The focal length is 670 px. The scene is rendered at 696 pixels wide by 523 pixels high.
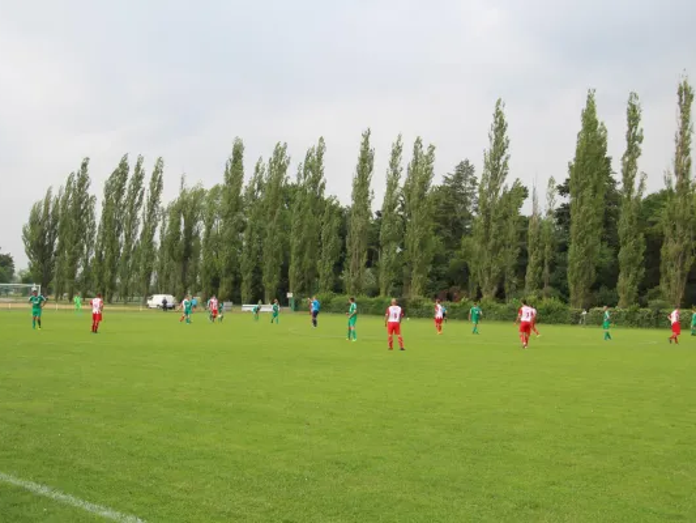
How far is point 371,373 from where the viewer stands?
15123 mm

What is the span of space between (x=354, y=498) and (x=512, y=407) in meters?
5.57

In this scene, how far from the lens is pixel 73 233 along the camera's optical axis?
261ft

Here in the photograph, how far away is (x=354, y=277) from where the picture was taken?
72.0m

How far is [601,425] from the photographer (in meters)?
9.22

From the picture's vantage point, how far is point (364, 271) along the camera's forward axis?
73.0 m

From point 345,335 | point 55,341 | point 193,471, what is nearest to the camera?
point 193,471

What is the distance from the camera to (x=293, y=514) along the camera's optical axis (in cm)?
526

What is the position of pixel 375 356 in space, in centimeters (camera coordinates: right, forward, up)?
(81, 1993, -280)

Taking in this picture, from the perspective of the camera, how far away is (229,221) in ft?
258

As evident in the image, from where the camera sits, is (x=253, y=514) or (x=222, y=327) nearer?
(x=253, y=514)

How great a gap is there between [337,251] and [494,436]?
66192 mm

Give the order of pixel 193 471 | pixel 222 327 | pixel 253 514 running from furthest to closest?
pixel 222 327
pixel 193 471
pixel 253 514

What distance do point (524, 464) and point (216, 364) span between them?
34.9 feet

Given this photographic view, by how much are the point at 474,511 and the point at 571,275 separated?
55.6 metres

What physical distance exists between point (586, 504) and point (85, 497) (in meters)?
4.18

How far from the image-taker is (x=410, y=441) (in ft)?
26.0

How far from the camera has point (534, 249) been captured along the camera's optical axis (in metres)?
65.8

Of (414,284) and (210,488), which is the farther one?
(414,284)

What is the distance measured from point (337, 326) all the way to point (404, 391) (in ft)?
96.5

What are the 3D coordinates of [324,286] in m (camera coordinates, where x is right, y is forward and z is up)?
(-2.55, 73.14, -2.76)

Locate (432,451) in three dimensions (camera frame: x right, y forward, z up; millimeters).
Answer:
(935, 7413, -2091)
